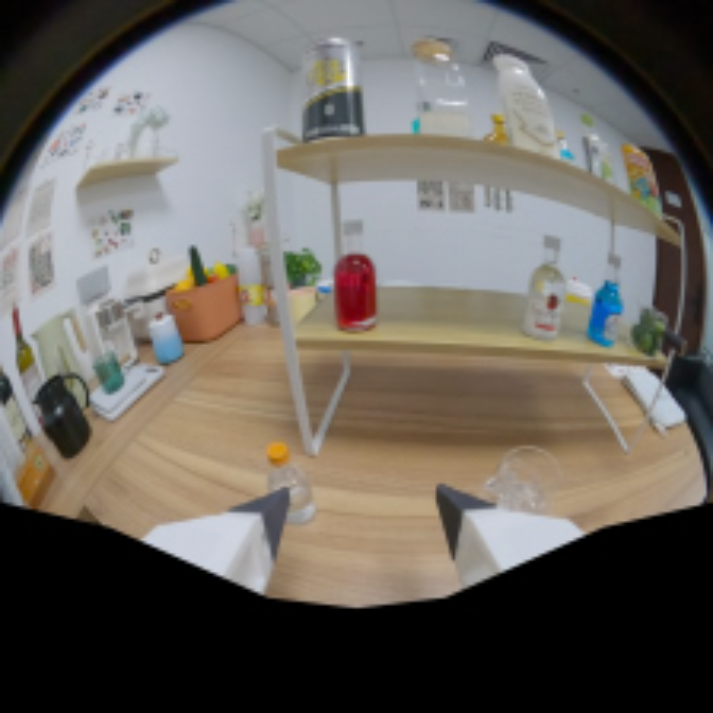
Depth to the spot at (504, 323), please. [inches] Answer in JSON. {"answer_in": 10.3}
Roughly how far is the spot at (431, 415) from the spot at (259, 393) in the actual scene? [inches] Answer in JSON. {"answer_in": 11.1}
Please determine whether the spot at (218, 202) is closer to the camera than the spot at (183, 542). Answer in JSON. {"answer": false}
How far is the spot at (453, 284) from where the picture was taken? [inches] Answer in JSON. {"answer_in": 76.6}
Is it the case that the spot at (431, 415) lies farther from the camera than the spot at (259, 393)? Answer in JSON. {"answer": false}
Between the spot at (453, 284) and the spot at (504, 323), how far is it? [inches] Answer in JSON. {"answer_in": 72.8}
